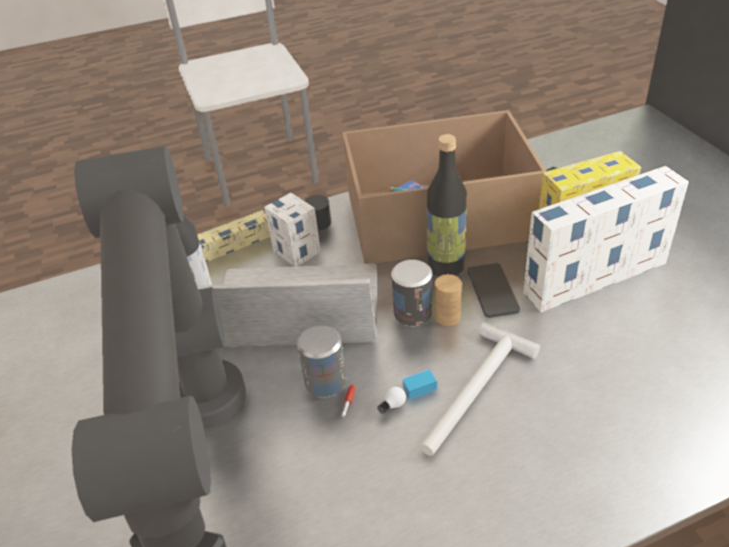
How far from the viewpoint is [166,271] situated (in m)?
0.819

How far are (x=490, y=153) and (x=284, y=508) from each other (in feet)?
3.147

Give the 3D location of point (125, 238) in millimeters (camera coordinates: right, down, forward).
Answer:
(-269, -39, 811)

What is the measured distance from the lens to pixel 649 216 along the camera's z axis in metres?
1.325

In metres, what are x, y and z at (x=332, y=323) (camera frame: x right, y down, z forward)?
(-0.057, 0.089, 1.276)

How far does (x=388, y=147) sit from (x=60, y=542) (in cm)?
101.4

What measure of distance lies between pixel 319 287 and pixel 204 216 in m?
1.828

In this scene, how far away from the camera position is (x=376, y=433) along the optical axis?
1.180m

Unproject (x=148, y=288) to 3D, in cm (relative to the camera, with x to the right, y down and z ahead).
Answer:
(-23.4, 1.6, 77.8)

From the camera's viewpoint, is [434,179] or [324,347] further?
[434,179]

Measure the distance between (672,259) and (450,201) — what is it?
49.5 centimetres

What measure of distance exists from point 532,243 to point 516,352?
0.662 feet

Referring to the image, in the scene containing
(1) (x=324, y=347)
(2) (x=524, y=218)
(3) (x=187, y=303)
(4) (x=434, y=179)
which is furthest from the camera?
(2) (x=524, y=218)

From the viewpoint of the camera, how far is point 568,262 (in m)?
1.305

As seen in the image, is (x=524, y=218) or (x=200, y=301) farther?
(x=524, y=218)

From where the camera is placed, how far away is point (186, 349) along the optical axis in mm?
1111

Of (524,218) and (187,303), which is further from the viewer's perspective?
(524,218)

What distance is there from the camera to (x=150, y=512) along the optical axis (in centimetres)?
68.5

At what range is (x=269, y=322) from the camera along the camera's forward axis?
1.274 meters

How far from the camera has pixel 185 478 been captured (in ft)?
2.170

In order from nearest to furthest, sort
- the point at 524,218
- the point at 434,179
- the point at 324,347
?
the point at 324,347
the point at 434,179
the point at 524,218

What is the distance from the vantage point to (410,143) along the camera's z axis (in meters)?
1.622

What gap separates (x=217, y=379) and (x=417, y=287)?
0.384 m
